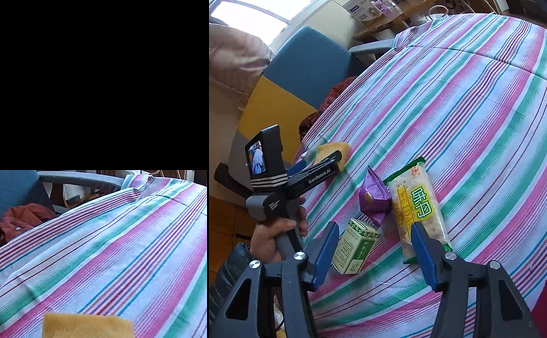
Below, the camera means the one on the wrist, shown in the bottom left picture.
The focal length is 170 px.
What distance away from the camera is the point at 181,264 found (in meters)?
0.199

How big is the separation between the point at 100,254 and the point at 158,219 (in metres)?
0.133

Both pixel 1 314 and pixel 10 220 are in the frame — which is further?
pixel 10 220

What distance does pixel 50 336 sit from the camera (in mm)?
103

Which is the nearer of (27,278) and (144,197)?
(27,278)

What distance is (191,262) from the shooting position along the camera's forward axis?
201 mm

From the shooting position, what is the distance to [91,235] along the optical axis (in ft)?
0.795

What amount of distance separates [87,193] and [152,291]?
1331 millimetres

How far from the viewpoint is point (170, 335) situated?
13.4 centimetres

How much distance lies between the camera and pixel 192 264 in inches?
7.84

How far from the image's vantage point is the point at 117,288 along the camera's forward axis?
17.4 centimetres

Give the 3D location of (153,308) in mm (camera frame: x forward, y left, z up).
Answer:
(155, -51, -51)

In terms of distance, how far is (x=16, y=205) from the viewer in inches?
23.84

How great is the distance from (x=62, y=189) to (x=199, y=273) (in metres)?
1.012

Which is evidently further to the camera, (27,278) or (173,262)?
(173,262)

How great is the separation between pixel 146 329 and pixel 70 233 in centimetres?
16.7

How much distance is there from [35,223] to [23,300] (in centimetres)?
36.4

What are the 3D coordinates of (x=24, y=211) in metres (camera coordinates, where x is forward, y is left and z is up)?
(0.474, 0.232, 0.143)

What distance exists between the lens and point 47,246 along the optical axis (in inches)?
8.52

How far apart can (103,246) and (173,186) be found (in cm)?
33.6

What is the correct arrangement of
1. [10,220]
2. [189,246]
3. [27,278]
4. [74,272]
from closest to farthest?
[27,278], [74,272], [189,246], [10,220]

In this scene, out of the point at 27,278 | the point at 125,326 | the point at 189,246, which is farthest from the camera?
the point at 189,246

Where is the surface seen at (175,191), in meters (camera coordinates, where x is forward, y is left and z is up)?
(0.386, -0.189, 0.168)
